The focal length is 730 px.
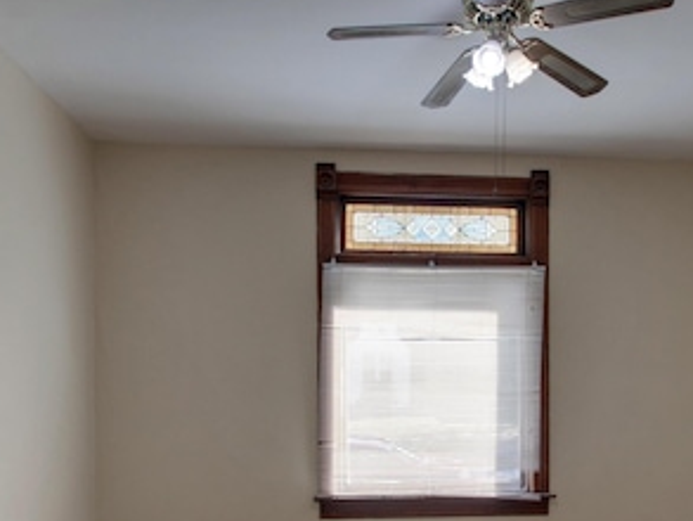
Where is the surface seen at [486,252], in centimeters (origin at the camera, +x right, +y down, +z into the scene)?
(94, -4, 482)

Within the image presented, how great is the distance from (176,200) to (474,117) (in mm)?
1940

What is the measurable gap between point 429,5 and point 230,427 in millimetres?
2776

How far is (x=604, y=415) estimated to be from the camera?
460 centimetres

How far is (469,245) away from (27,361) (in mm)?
2695

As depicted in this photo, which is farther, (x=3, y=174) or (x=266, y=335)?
(x=266, y=335)

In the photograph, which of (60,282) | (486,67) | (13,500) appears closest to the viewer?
(486,67)

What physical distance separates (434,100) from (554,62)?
606 mm

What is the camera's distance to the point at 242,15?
125 inches

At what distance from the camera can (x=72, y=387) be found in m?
4.27

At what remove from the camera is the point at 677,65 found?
11.3 ft

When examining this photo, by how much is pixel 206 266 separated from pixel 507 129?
80.3 inches

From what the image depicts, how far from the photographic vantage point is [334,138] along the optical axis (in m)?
4.65

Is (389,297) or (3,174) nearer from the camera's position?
(3,174)

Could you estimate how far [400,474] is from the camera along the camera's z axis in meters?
4.48

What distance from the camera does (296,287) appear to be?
15.5ft

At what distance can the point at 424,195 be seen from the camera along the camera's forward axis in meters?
4.81

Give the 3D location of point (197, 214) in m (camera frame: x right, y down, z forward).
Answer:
(-0.92, -0.27, 4.80)

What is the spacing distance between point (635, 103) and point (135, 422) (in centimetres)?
348

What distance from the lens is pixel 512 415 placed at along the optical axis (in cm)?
454

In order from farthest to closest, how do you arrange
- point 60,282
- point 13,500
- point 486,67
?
point 60,282 > point 13,500 > point 486,67

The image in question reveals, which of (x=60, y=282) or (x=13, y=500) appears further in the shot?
(x=60, y=282)

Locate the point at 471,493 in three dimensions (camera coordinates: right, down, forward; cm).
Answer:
(81, 150, 447)
